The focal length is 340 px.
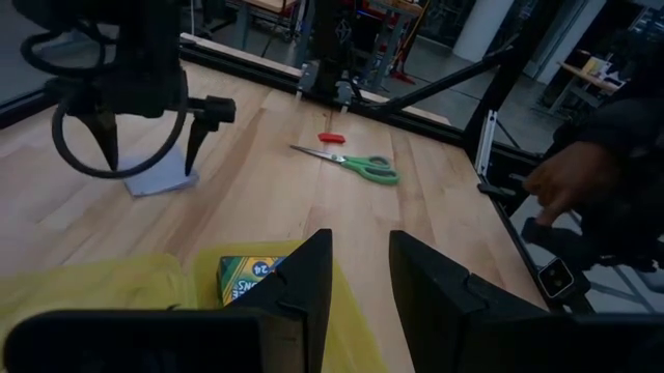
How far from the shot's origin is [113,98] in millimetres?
301

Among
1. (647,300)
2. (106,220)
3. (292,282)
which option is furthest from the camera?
(647,300)

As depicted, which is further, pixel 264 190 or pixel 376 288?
pixel 264 190

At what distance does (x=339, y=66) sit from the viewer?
71.7 cm

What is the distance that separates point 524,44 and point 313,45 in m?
0.418

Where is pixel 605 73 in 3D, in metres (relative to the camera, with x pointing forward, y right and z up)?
(4.019, 3.282, 1.417)

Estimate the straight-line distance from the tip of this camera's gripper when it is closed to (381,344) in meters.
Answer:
0.250

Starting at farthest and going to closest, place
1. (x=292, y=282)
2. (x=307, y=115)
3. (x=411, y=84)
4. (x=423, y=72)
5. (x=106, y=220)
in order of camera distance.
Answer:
(x=423, y=72)
(x=411, y=84)
(x=307, y=115)
(x=106, y=220)
(x=292, y=282)

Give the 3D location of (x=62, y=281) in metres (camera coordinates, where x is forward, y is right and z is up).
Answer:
(0.275, -0.224, -0.075)

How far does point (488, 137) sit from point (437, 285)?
0.758m

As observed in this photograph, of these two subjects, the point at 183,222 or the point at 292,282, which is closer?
the point at 292,282

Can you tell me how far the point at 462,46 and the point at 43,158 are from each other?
553.1cm

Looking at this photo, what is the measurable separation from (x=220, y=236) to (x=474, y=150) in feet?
2.024

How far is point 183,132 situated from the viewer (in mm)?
501

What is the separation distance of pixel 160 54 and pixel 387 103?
56.8cm

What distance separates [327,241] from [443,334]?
0.039 meters

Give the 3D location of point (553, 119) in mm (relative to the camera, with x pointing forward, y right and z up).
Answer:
(4506, 2971, 954)

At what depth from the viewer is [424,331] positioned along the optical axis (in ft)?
0.252

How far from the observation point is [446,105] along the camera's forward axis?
3.410 meters

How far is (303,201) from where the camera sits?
459mm

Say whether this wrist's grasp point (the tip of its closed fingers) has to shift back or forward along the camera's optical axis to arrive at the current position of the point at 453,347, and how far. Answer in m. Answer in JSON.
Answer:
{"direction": "back", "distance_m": 0.046}

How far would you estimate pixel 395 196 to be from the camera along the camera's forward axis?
0.542 meters

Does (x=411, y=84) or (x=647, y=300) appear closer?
(x=647, y=300)

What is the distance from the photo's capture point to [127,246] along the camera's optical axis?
12.62 inches

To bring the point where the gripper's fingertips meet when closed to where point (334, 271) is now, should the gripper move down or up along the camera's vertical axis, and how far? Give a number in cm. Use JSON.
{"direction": "down", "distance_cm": 7.2}

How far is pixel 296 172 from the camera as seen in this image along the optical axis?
510 mm

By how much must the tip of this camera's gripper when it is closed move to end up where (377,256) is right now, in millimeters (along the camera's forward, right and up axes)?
(307, 43, -63)
